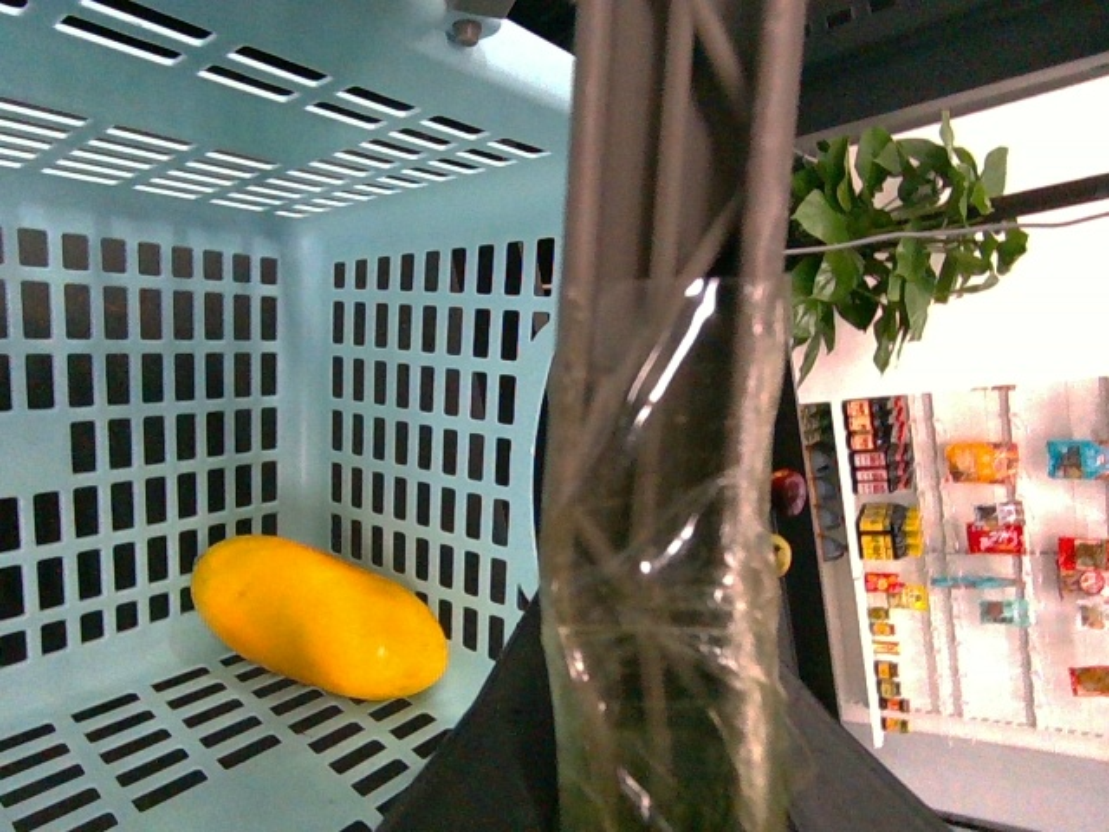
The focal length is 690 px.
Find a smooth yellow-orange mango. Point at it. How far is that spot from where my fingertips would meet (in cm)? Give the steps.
Where the fingertips would meet: pixel (624, 550), depth ≈ 10.2 cm
Smooth yellow-orange mango: pixel (316, 614), depth ≈ 30.0 cm
Ahead = object depth - fingertip depth = 30.0 - 10.2 = 19.8 cm
Right of the fingertips ≈ -11.4 cm
Down from the fingertips ≈ 6.4 cm
Total distance = √(ahead² + right² + down²) = √(19.8² + (-11.4)² + 6.4²) = 23.7 cm
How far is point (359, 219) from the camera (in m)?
0.314
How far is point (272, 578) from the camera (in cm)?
30.7
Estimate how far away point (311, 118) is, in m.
0.206
